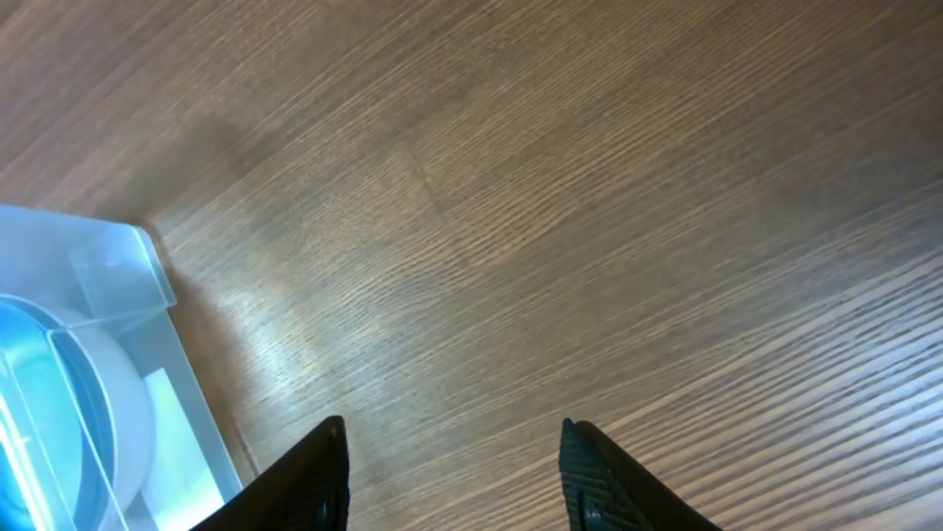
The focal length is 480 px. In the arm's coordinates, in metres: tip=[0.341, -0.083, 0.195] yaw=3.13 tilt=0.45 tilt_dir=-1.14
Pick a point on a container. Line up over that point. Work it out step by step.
Container: pixel (115, 463)
Going straight down, the gripper lands at: (536, 311)
Offset right in the picture ≈ -0.258 m
Offset up in the picture ≈ -0.097 m
Picture right, in the arm's axes = (cos(yaw), sin(yaw)) = (cos(3.13), sin(3.13)) = (-1.000, 0.012)
Picture up, in the arm's axes = (-sin(yaw), cos(yaw)) = (-0.012, -1.000)
Move = offset right * picture right + offset up * picture up = -0.258 * (-1.000, 0.012) + (-0.097) * (-0.012, -1.000) = (0.259, 0.094) m
Goal = tip + move = (0.341, -0.083) + (0.259, 0.094) = (0.600, 0.011) m
Distance to move = sqrt(0.259^2 + 0.094^2) = 0.276 m
Lined up before moving (within 0.02 m)? 0.276 >= 0.02, so no
